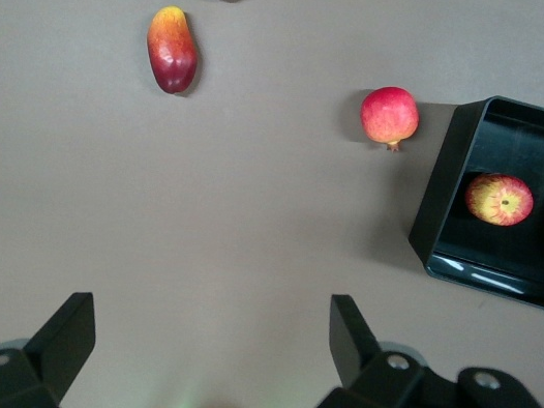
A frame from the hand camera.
Reading this image like a line of English text, which would you reach first, the small red fruit @ [389, 112] or the apple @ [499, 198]? Answer: the small red fruit
Which side edge of the image is the small red fruit @ [389, 112] not nearer to than the apple, right or left? Answer: right
Mirror this picture across its horizontal midline: is the shallow rectangular black plastic box @ [496, 134] now left or right of centre? Answer: right
